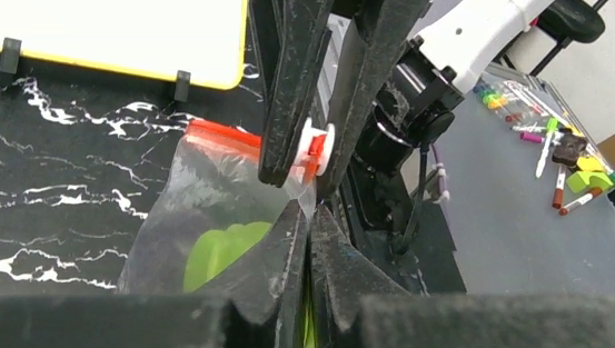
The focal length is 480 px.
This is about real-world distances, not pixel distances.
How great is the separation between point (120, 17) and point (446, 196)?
1.328ft

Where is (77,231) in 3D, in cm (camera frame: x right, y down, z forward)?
(-17.2, 4.3, 36.3)

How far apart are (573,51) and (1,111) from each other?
272.6 centimetres

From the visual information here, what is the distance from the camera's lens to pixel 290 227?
11.9 centimetres

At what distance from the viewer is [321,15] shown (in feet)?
0.423

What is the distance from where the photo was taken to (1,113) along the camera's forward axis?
0.400 meters

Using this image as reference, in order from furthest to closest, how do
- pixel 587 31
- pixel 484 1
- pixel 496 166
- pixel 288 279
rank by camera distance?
pixel 587 31, pixel 496 166, pixel 484 1, pixel 288 279

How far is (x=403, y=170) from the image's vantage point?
576 millimetres

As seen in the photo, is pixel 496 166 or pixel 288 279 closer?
pixel 288 279

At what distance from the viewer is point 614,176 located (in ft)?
2.577

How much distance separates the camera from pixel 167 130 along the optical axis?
1.521ft

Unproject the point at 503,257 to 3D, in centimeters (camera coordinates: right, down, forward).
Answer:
(22.6, 9.6, 55.2)

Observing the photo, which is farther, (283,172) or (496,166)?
(496,166)

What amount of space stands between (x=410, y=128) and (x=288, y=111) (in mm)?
353

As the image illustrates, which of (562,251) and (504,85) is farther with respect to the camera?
(504,85)

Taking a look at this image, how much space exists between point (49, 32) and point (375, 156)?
333 mm

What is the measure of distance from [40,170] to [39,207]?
3.5cm

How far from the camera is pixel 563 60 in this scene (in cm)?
252.3

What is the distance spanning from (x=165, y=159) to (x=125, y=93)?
0.287 feet

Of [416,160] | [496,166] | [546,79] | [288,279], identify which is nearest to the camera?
[288,279]

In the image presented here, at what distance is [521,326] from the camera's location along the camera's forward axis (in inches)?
1.29

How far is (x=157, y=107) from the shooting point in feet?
1.573

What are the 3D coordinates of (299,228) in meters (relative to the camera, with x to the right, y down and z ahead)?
(-0.002, 0.013, 0.120)
